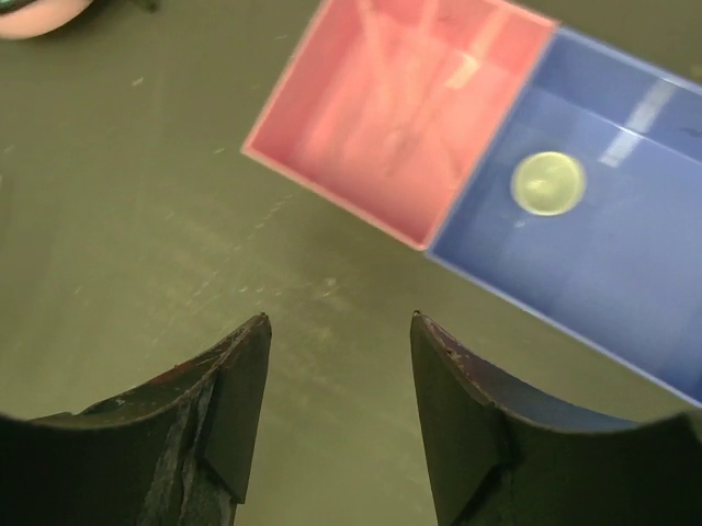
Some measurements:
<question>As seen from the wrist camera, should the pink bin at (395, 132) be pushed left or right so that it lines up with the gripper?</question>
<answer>left</answer>
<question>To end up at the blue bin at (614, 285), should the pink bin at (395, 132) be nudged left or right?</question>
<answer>right</answer>
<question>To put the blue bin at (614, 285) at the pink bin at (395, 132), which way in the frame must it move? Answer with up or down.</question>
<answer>up</answer>
